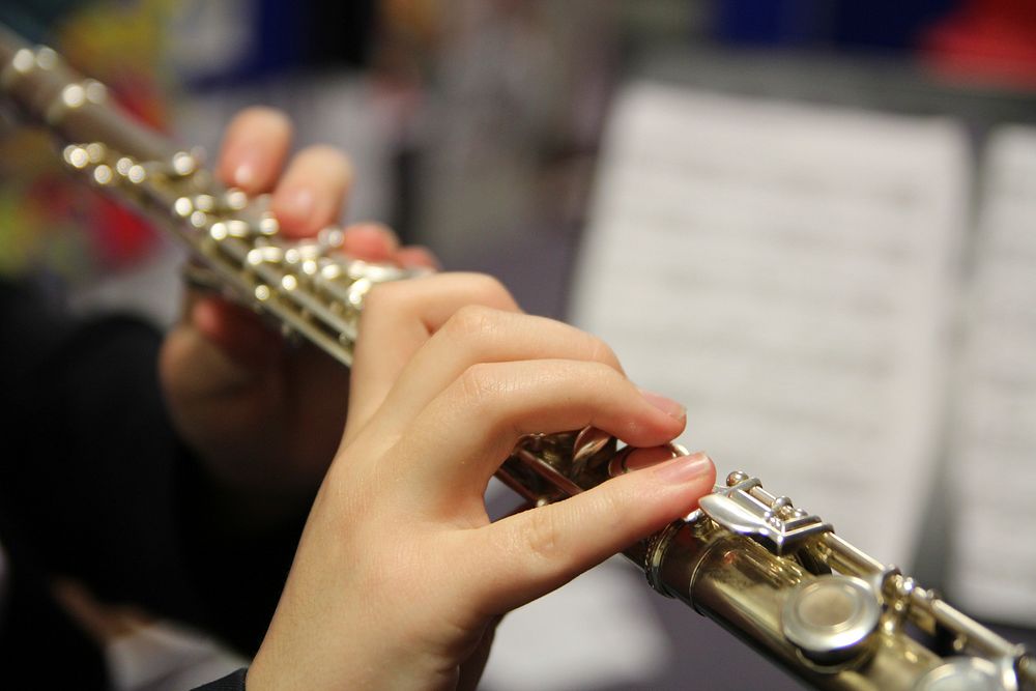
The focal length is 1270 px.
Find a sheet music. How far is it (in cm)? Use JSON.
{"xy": [784, 290], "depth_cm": 75.8}
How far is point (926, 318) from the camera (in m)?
0.724
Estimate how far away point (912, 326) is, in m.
0.725
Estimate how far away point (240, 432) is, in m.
0.686
